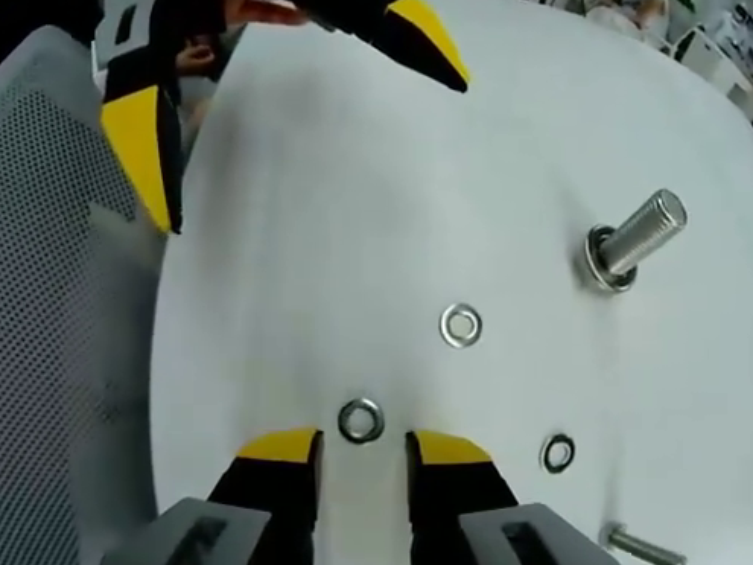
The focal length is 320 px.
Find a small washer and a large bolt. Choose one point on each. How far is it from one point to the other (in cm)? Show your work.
Small washer: pixel (361, 407), depth ≈ 12.8 cm
Large bolt: pixel (615, 253), depth ≈ 11.0 cm
Difference in the image plane ≈ 13.4 cm
Depth difference = 12.8 − 11.0 = 1.8 cm
Straight-line distance = √(difference in the image plane² + depth difference²) = √(13.4² + 1.8²) = 13.5 cm
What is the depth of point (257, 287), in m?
0.151
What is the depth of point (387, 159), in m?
0.169
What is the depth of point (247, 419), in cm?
13.0
